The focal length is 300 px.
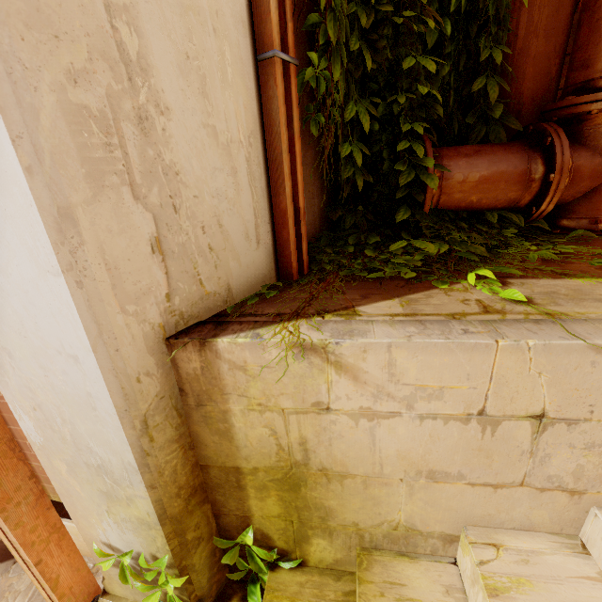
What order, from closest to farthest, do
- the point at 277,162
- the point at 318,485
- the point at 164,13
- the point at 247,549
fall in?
the point at 164,13 < the point at 318,485 < the point at 277,162 < the point at 247,549

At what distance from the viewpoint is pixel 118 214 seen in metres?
0.99

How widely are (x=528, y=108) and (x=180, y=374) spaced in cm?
335

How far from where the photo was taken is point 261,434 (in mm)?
1328

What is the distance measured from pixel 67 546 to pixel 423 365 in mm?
2274

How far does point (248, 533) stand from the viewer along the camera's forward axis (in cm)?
158

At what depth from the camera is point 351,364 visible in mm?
1127

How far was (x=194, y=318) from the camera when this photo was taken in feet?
4.29

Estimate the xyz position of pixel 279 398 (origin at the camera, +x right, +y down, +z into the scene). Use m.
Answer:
(-0.09, 0.40, 1.24)

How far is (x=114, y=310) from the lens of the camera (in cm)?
102

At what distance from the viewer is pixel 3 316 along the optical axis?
1.06m

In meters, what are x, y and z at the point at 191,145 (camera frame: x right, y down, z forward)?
(-0.43, -0.61, 1.17)

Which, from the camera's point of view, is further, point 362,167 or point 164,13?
point 362,167

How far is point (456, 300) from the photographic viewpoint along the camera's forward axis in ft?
4.43

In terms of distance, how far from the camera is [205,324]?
1.29 m

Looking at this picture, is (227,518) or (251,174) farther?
(227,518)

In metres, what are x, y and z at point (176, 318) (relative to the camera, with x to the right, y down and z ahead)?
(-0.51, 0.07, 1.23)

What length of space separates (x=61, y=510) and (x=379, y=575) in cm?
295

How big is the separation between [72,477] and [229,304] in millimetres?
1062

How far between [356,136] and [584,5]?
5.73ft

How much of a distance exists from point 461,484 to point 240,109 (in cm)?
190

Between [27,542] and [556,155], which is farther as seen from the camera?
[556,155]

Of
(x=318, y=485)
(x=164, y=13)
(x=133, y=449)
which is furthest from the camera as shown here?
(x=318, y=485)
